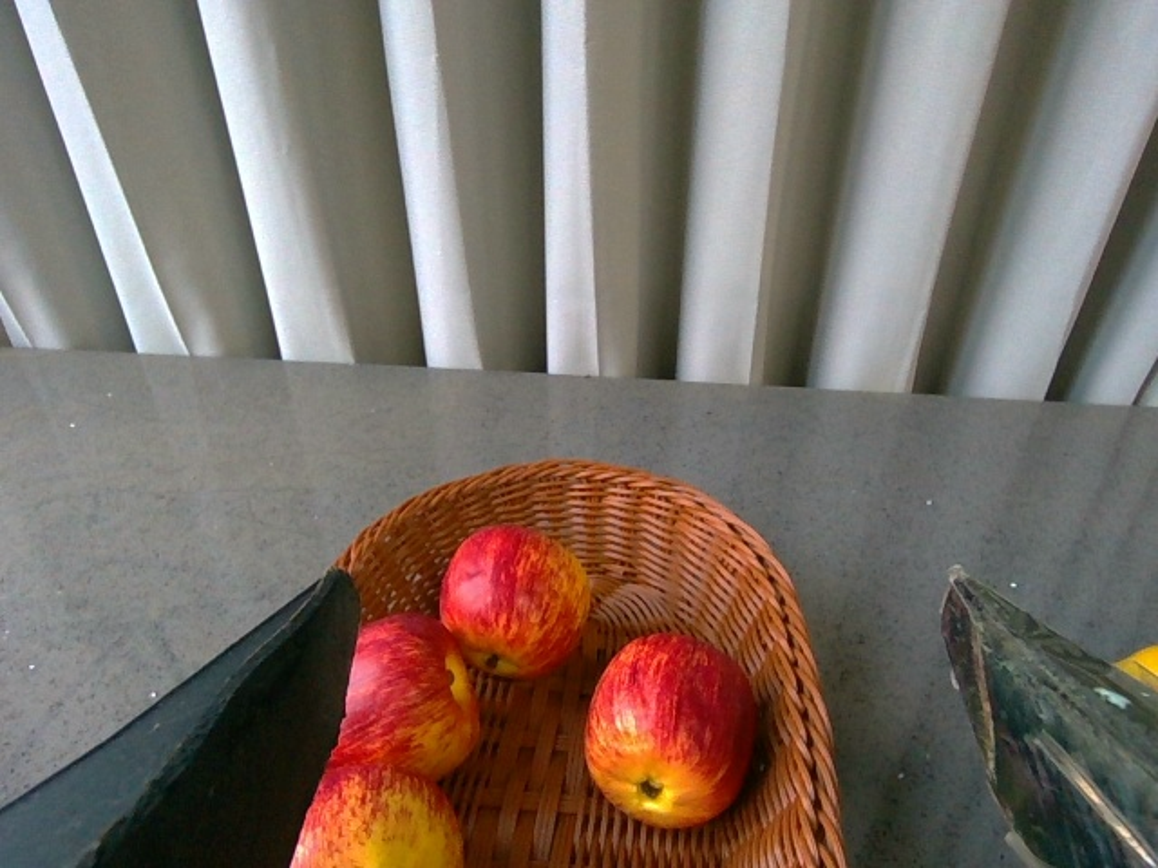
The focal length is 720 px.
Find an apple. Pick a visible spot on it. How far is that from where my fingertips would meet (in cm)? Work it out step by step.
Where the fingertips would meet: pixel (641, 596), depth: about 10.2 cm
Apple: pixel (670, 736), depth: about 27.2 cm
Ahead = object depth - fingertip depth = 27.2 - 10.2 = 17.0 cm
Right of the fingertips: about 2.6 cm
Down from the fingertips: about 8.9 cm
Distance = sqrt(ahead^2 + right^2 + down^2) = sqrt(17.0^2 + 2.6^2 + 8.9^2) = 19.4 cm
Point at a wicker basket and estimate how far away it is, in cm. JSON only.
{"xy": [673, 561], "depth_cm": 41.7}
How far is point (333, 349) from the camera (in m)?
0.719
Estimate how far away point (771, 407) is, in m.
0.645
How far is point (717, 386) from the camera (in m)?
0.684
